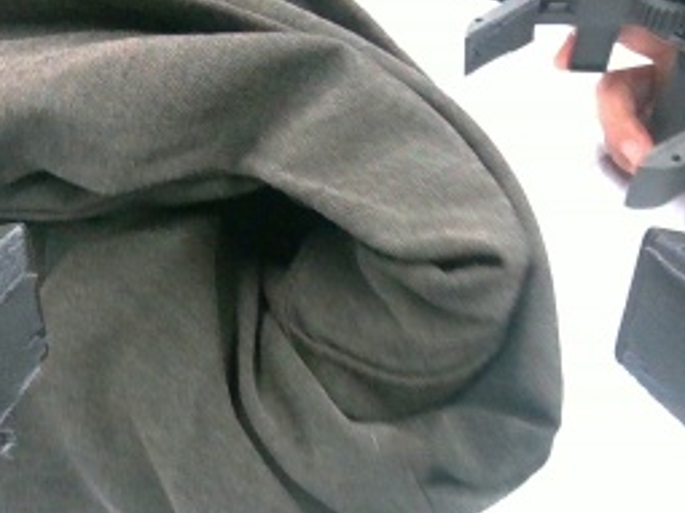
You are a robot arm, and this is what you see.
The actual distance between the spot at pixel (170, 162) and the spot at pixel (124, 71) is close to 2.1 centimeters.
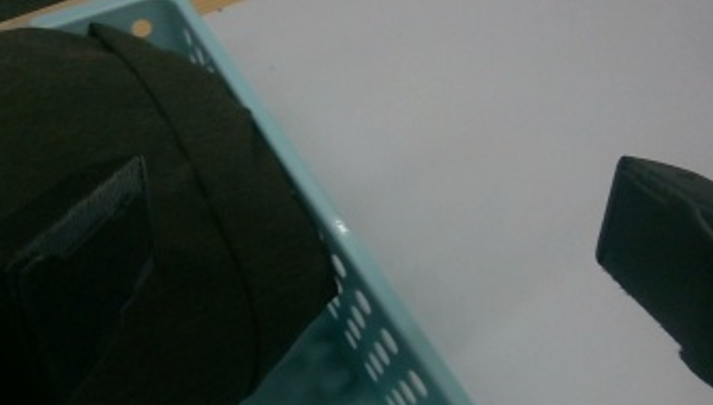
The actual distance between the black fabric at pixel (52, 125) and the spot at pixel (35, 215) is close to 7.9 centimeters.
